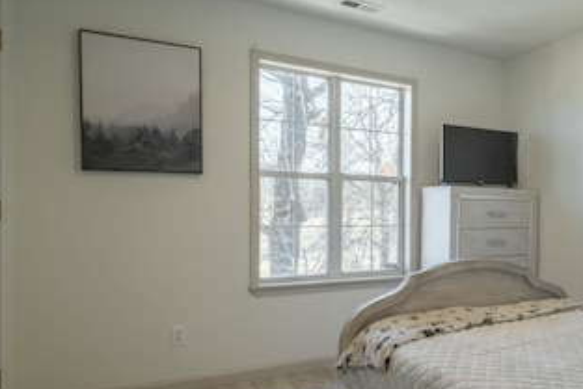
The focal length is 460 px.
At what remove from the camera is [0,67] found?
261 centimetres

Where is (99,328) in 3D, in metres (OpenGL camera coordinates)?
(-1.02, -0.78, -2.99)

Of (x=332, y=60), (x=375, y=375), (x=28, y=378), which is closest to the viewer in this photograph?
(x=375, y=375)

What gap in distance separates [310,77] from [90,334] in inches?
83.9

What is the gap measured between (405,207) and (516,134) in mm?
1209

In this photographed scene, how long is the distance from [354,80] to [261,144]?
88 centimetres

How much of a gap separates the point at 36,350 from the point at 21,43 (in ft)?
5.38

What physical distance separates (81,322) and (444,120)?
2.88 metres

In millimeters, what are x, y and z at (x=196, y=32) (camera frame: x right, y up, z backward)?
(-525, 999, -3185)

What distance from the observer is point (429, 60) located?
12.2ft

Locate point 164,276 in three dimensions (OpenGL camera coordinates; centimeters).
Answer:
(-71, -51, -310)

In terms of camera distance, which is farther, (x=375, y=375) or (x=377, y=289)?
(x=377, y=289)

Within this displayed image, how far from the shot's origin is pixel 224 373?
315 centimetres

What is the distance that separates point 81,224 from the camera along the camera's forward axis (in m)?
3.00

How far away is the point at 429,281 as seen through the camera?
6.53 ft

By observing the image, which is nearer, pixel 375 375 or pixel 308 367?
pixel 375 375

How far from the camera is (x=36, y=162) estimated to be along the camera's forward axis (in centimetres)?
294

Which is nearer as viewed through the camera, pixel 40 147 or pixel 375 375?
pixel 375 375

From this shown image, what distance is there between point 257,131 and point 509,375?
7.89 feet

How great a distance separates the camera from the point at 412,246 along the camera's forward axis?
364cm

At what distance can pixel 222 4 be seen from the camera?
324 cm

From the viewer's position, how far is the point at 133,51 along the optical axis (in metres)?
3.05

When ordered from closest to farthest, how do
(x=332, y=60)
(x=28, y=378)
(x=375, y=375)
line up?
(x=375, y=375)
(x=28, y=378)
(x=332, y=60)
